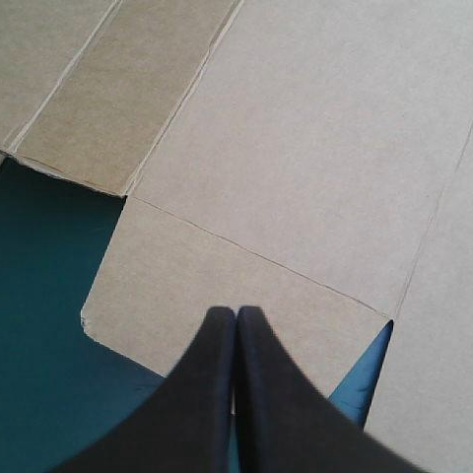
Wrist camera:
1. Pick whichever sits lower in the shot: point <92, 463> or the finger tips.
Point <92, 463>
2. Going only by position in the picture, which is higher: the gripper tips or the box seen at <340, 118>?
The box seen at <340, 118>
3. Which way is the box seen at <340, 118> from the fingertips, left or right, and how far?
7.4 cm right
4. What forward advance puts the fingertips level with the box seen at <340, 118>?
Around 23.1 cm
